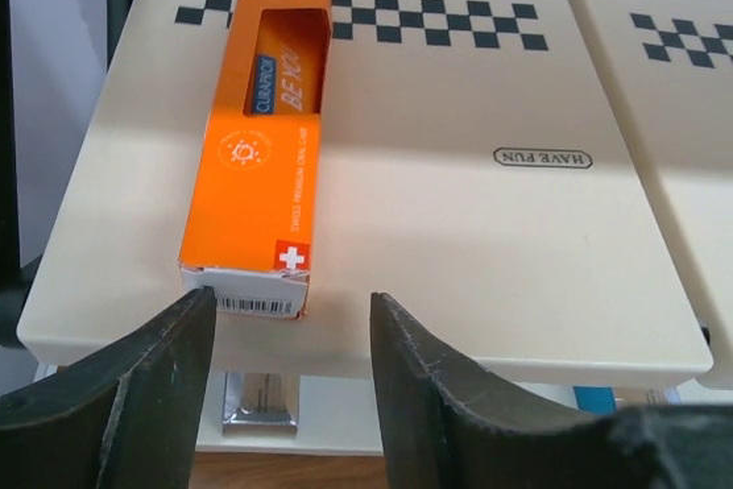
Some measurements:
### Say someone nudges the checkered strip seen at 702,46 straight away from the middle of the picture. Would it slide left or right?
right

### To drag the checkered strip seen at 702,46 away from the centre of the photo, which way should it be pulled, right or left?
right

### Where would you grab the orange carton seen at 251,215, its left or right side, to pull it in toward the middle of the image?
right

